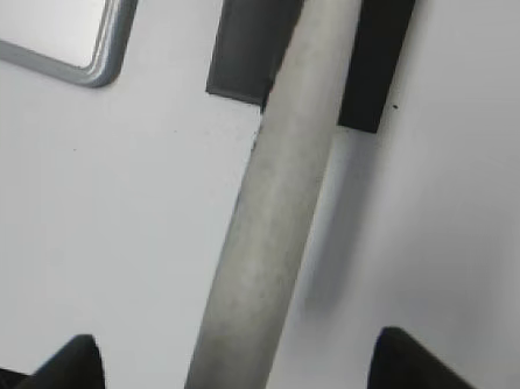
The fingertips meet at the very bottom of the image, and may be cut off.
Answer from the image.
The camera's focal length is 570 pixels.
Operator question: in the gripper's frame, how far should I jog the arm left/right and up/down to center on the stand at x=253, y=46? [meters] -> 0.010 meters to the right / 0.054 meters up.
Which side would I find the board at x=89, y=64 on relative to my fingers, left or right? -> Left.
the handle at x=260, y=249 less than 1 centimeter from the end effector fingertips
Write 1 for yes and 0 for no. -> 0
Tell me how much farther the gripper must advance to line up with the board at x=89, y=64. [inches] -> Approx. 6.6 inches.
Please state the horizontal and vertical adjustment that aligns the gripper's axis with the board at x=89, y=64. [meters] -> 0.062 meters to the left / 0.046 meters up.
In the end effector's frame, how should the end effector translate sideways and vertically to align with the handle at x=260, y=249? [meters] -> 0.005 meters to the right / 0.025 meters up.
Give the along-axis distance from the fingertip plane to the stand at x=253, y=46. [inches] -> Approx. 6.5 inches.
